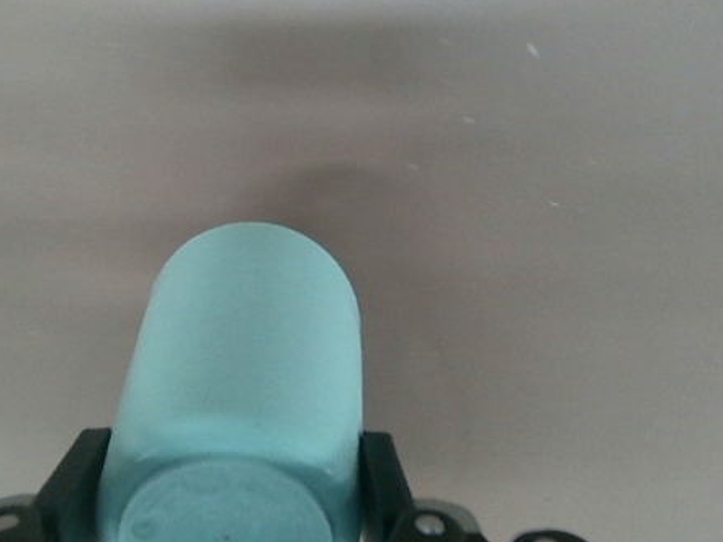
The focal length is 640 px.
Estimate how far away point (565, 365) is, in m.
0.363
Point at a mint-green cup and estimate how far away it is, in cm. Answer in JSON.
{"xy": [233, 519], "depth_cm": 12.7}
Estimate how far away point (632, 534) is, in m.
0.414
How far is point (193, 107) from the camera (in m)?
0.314
